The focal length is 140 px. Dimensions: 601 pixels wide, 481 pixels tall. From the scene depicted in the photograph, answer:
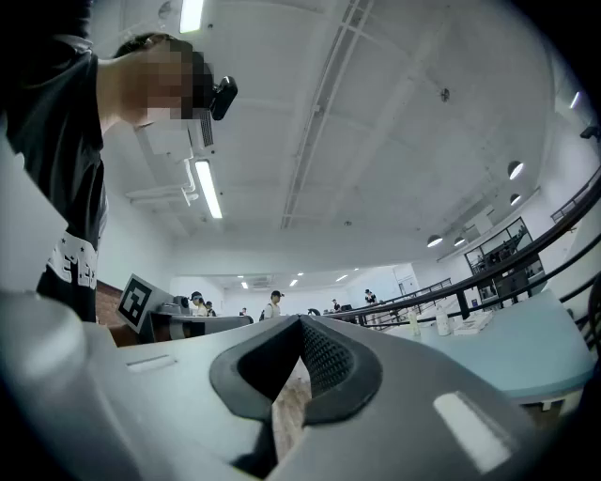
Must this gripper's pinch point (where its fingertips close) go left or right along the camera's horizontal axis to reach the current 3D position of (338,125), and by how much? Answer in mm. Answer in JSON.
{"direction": "right", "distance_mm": 676}

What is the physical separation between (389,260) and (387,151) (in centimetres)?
358.6

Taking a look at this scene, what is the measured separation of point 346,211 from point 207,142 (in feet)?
12.051

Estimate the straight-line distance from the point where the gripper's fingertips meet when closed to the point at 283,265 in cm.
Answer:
386.7

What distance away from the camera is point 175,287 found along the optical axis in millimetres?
3126

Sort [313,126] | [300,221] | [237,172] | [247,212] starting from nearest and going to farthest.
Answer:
[313,126] < [237,172] < [247,212] < [300,221]

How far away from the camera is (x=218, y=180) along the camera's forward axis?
251.7cm

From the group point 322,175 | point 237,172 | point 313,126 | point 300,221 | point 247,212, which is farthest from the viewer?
point 300,221

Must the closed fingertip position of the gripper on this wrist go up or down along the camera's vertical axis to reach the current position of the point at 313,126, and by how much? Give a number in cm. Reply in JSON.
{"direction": "up", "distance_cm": 196.3}

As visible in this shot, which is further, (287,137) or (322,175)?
(322,175)

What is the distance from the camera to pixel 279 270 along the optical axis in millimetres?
3851

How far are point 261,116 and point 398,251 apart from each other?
5697 mm

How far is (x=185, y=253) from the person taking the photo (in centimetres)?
335.5

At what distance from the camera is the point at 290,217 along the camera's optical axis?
3867 mm

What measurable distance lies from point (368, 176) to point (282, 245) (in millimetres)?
2906

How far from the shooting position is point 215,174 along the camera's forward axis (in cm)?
237.7

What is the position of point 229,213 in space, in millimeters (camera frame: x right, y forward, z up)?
(-1790, 3357, 783)

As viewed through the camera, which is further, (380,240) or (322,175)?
(380,240)

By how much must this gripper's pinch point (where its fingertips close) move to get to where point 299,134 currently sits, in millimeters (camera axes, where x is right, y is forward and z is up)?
(-9, 1891, 1857)

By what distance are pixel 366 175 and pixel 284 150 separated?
1.990m

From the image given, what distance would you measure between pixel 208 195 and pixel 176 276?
9.077 ft

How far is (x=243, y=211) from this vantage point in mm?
3408

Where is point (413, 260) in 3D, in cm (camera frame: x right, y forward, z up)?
(448.9, 472.9, -64.0)

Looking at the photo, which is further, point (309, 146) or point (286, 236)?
point (286, 236)

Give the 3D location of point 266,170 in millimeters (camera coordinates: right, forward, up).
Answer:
(-660, 2554, 1446)

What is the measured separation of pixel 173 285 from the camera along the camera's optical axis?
3066mm

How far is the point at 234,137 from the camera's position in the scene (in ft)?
6.223
